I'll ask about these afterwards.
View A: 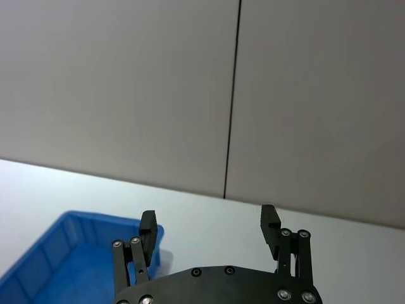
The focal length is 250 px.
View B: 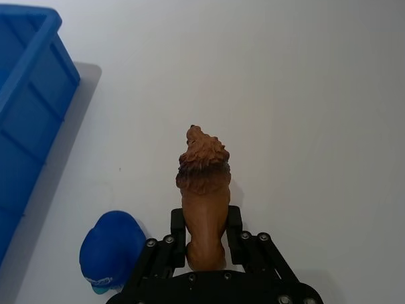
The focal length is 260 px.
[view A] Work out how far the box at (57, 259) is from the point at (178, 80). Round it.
It comes to 0.37 meters.
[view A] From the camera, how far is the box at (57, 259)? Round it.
Close to 0.40 meters.
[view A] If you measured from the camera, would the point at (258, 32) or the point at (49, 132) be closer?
The point at (258, 32) sits closer.
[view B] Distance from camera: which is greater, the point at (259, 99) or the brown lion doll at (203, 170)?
The point at (259, 99) is farther.
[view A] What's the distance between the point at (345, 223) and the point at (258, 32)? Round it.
Looks like 0.40 meters.
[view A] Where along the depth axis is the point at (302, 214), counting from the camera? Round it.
Its depth is about 0.52 meters.
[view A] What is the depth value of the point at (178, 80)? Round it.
Close to 0.47 meters.
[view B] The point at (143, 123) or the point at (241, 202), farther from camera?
It would be the point at (143, 123).
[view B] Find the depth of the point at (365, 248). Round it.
The camera is 0.19 meters from the point at (365, 248).
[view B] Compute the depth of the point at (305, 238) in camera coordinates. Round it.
Somewhere near 0.20 meters.
